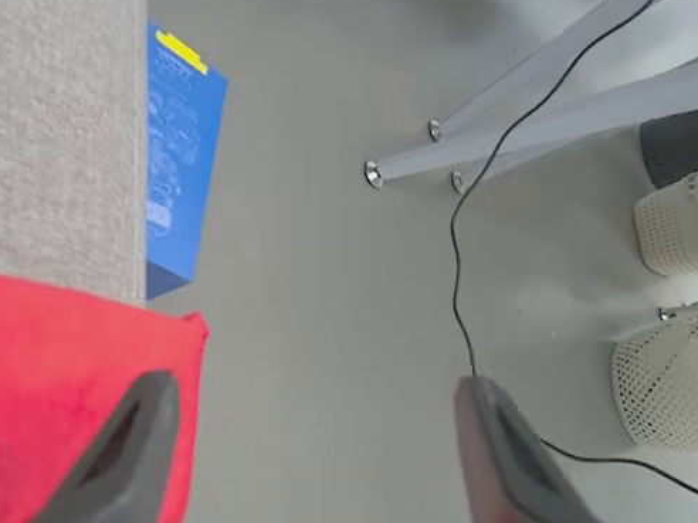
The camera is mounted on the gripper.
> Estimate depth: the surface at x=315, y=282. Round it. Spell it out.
Ninety-one centimetres.
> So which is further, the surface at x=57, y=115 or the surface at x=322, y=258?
The surface at x=322, y=258.
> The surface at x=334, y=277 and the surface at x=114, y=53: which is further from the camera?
The surface at x=334, y=277.
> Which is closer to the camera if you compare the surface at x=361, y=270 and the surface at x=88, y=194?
The surface at x=88, y=194.
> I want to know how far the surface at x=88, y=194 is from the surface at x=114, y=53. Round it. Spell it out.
Six centimetres.
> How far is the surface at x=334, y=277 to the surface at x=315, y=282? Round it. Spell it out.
Four centimetres.
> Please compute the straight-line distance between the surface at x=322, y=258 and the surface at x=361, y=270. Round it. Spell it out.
Eight centimetres.
